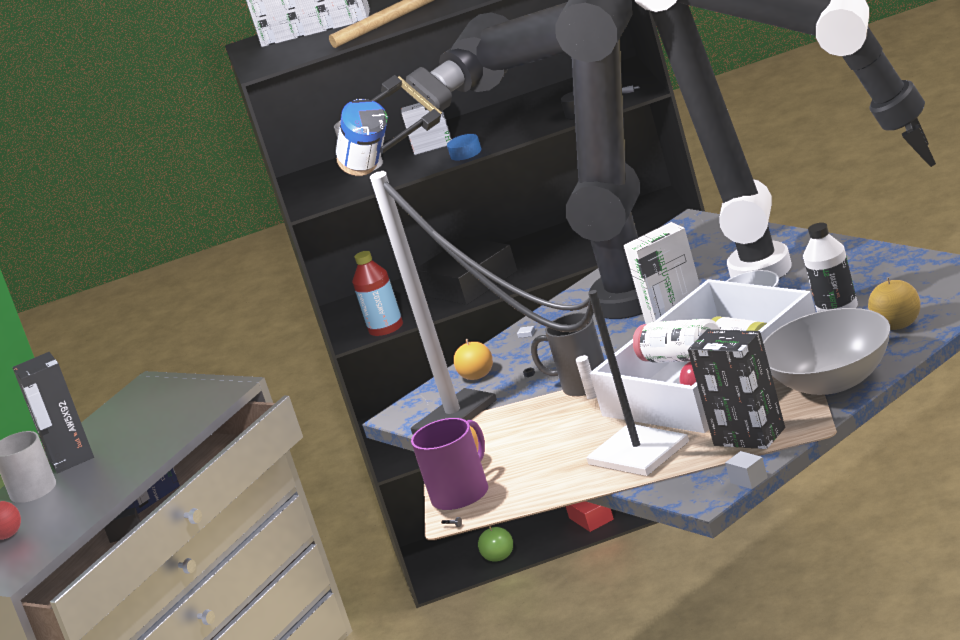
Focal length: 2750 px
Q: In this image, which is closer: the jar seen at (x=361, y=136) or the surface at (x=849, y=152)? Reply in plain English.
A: The jar seen at (x=361, y=136) and the surface at (x=849, y=152) differ in depth, and the closer of them is the jar seen at (x=361, y=136).
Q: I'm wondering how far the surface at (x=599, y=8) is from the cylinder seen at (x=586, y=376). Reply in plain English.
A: The cylinder seen at (x=586, y=376) and the surface at (x=599, y=8) sit about 56 centimeters from each other.
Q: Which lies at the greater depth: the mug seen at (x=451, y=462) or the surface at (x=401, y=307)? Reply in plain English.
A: Measured from the camera, the farther of the mug seen at (x=451, y=462) and the surface at (x=401, y=307) is the surface at (x=401, y=307).
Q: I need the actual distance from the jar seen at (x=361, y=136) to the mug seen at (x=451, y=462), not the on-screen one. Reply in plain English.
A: The segment joining the jar seen at (x=361, y=136) and the mug seen at (x=451, y=462) has a length of 68 centimeters.
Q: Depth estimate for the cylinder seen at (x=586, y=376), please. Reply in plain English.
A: The camera's distance to the cylinder seen at (x=586, y=376) comes out to 420 centimeters.
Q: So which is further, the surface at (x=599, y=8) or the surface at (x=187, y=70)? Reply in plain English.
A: Between the surface at (x=599, y=8) and the surface at (x=187, y=70), the object deeper in the scene is the surface at (x=187, y=70).
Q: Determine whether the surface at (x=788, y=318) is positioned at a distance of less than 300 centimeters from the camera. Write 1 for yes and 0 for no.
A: 0
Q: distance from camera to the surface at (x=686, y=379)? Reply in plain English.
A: Along the camera's viewing axis, the surface at (x=686, y=379) is 409 centimeters out.
